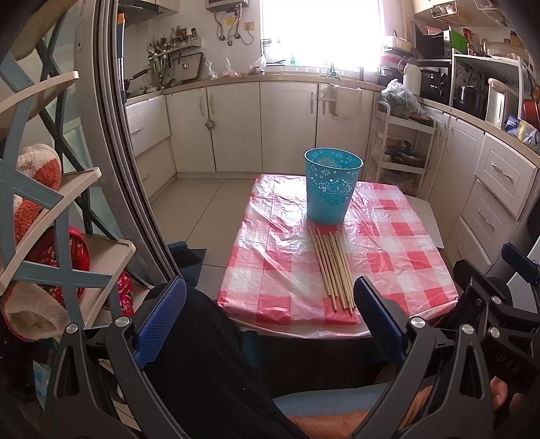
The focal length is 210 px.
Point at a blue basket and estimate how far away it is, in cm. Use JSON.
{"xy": [332, 171], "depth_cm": 39.8}
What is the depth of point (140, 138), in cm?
106.4
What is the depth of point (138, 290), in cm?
43.8
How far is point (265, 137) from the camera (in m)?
1.351
